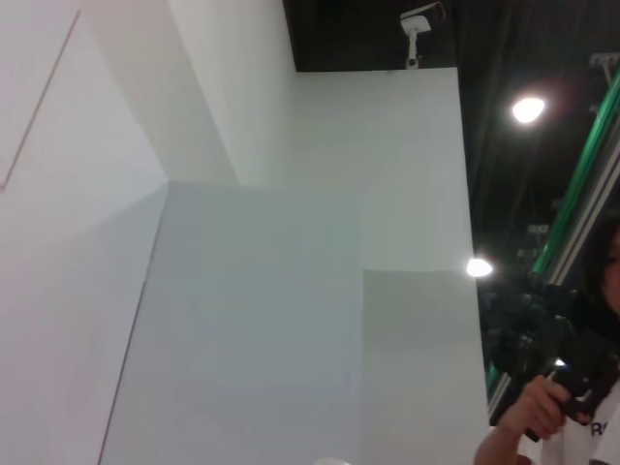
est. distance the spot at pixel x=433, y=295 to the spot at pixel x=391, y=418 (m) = 0.45
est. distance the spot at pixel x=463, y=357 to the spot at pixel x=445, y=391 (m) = 0.13
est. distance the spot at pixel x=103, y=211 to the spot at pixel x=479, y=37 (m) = 3.18
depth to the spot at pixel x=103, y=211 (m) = 0.89
